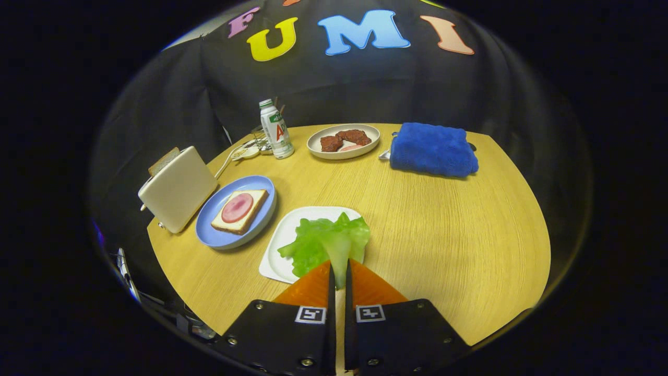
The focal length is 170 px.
> What distance is there between the surface at x=397, y=127 and the surface at x=261, y=293, in cm? Just the number.
65
> Which is at a greater distance from the camera, the round wooden table at x=443, y=230 or the black cloth wall at x=365, y=89?
black cloth wall
> camera to the surface at x=420, y=294 distance pls
(in cm) Just the number.
16
